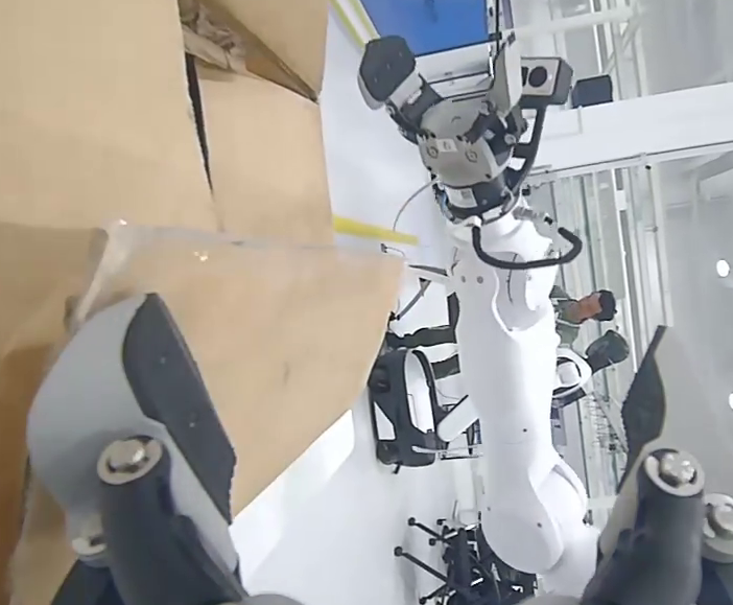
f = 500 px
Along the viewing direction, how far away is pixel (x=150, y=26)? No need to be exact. It's about 20 cm away.
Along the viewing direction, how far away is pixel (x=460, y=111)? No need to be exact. It's about 40 cm away.
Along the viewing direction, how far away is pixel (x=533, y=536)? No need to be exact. It's about 43 cm away.
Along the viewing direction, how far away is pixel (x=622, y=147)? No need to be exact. It's about 500 cm away.
